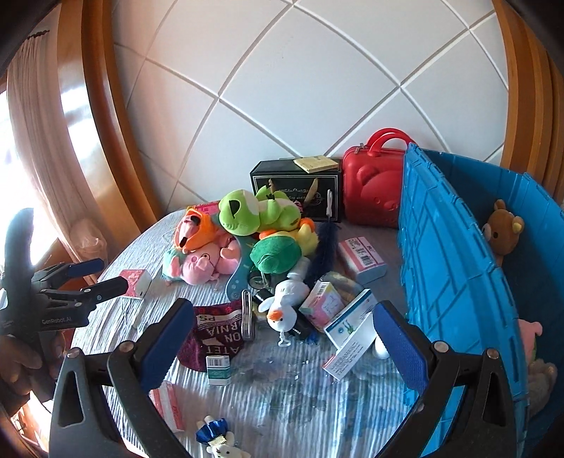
(1) Which object, the spot at x=255, y=288 or the spot at x=318, y=212, has more distance to the camera?
Solution: the spot at x=318, y=212
(2) Which object, the spot at x=403, y=221 or the spot at x=431, y=235, has more distance to the camera?
Solution: the spot at x=403, y=221
(3) Which object, the spot at x=333, y=133 or the spot at x=292, y=347, has more distance to the camera?
Solution: the spot at x=333, y=133
(4) the depth at the spot at x=442, y=299? A rough figure will do.
Solution: about 0.19 m
(5) So how far is the spot at x=292, y=347 from the spot at x=403, y=221? A rough figure will do.
Solution: about 0.36 m
(6) For the log: distance between the spot at x=255, y=288 and the spot at x=318, y=212? A rough figure will do.
Solution: about 0.31 m
(7) Judging from the image, how far is the spot at x=333, y=133 from the spot at x=442, y=299? A rough figure will do.
Solution: about 0.61 m
